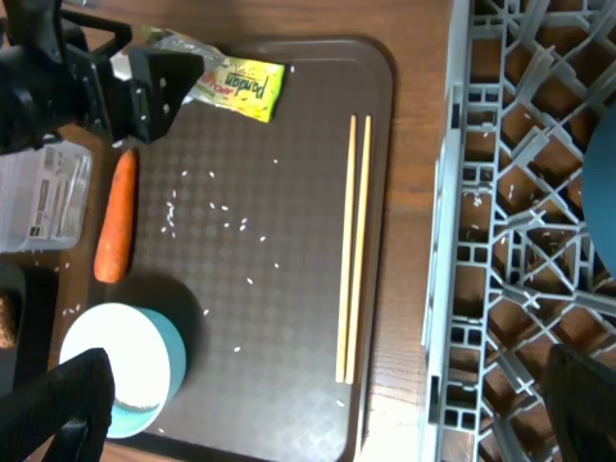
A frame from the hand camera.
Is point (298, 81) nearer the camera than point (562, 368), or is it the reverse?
Point (562, 368).

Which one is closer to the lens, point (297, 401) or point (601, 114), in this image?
Point (601, 114).

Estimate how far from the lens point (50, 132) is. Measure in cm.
30.2 cm.

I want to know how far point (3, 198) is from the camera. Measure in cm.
37.4 cm.

